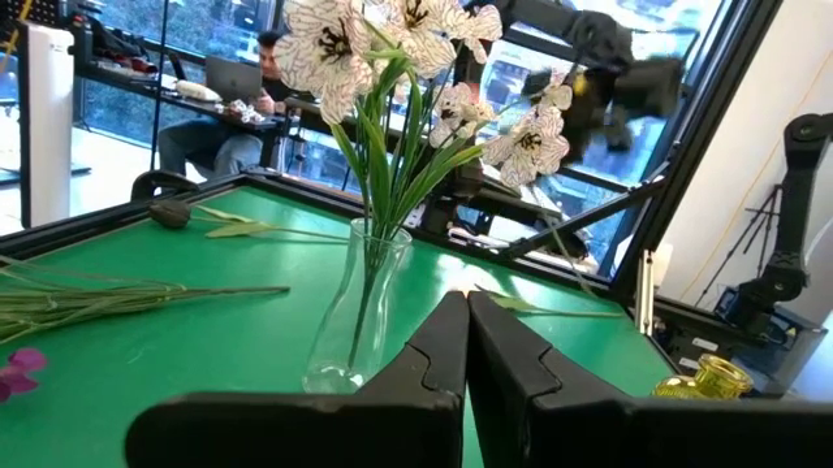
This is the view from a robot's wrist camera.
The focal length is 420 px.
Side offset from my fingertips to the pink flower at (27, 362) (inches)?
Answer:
left by 10.3 inches
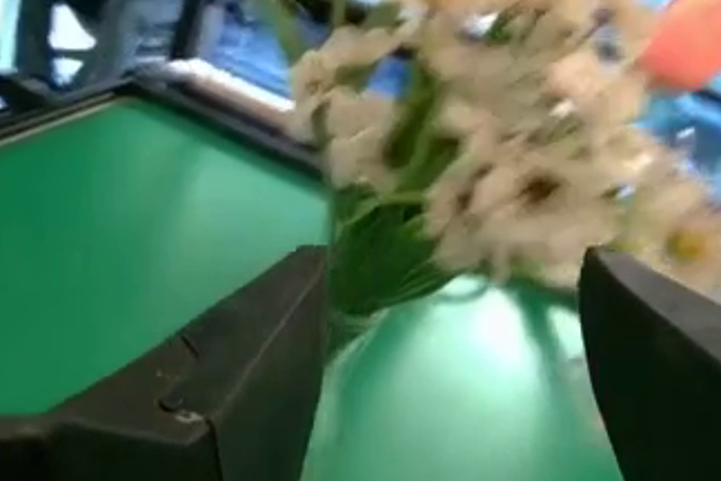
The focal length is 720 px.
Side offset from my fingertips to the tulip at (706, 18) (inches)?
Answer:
right by 4.5 inches
